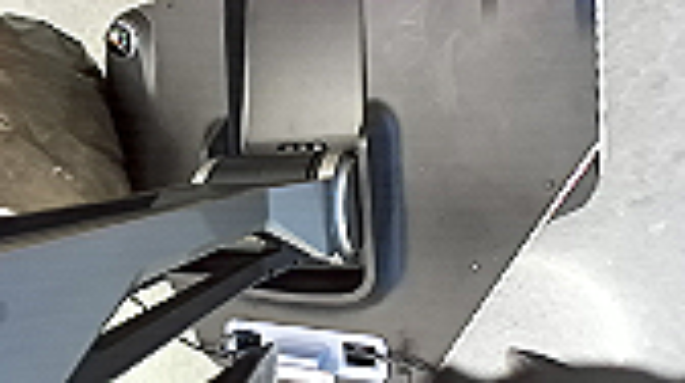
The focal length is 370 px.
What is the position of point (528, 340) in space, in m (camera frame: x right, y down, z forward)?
(0.335, 0.268, 0.661)

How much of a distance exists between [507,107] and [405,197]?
0.134 m

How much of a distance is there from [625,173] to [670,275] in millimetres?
175

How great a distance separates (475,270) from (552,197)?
102 millimetres

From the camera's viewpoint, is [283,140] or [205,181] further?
[283,140]

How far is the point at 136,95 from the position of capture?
1.762 ft

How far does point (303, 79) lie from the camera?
487 mm

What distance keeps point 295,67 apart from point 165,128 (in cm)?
20.5

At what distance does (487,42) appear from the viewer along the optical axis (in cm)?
36.9

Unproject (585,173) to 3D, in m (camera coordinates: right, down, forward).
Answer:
(0.234, -0.018, 0.354)

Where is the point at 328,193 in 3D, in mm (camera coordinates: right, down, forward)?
(-13, 2, 345)

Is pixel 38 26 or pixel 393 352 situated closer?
pixel 393 352

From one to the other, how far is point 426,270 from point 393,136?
5.76 inches

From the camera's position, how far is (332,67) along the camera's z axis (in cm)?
47.1

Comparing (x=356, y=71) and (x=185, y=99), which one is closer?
(x=356, y=71)

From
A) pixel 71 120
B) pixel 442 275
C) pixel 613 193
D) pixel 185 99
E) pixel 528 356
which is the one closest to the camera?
pixel 528 356

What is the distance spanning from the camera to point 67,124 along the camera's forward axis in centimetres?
43.9

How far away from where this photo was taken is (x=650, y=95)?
1.797 feet

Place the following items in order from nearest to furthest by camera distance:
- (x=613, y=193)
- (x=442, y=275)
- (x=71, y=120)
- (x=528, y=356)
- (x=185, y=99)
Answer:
1. (x=528, y=356)
2. (x=442, y=275)
3. (x=71, y=120)
4. (x=185, y=99)
5. (x=613, y=193)

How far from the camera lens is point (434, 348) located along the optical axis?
0.390 m

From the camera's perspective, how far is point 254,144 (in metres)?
0.507

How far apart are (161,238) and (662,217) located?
0.701 m

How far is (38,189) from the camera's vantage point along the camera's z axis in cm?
40.5
